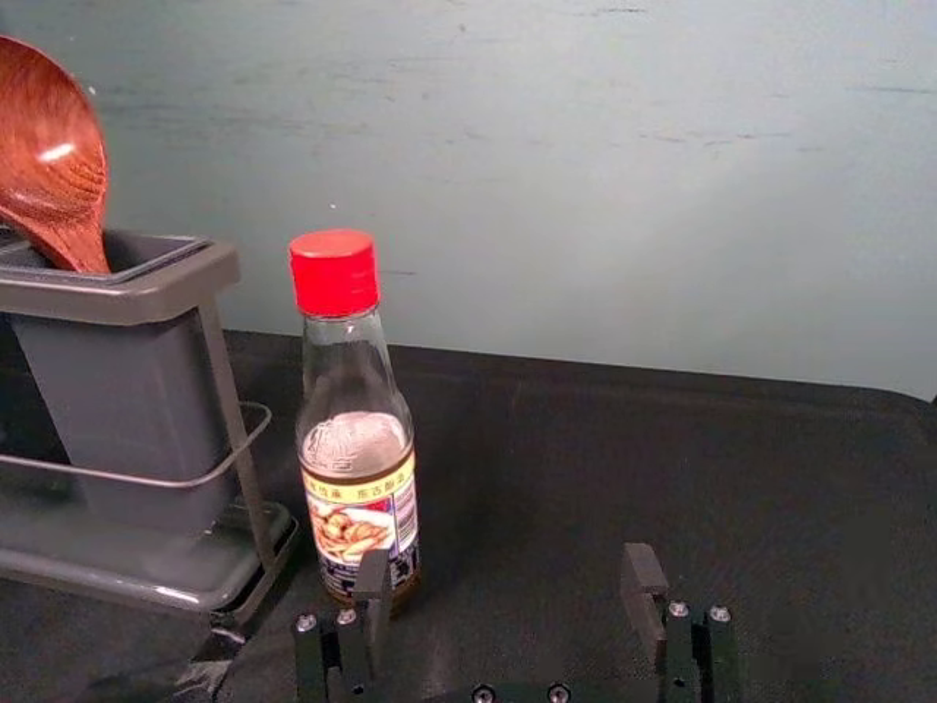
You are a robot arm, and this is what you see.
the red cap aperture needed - 0.028 meters.
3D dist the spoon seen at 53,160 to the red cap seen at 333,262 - 0.125 meters.
